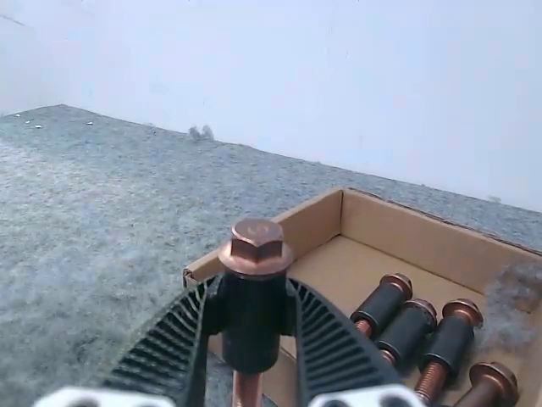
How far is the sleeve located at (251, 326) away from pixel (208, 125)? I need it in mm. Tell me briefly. Roughly 451 mm.
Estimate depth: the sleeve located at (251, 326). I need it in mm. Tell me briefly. 111 mm from the camera.
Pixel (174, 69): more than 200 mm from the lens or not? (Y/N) Y
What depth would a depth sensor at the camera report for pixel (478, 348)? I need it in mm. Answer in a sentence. Pixel (478, 348) sits about 207 mm away.
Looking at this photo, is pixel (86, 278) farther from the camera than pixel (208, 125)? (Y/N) N
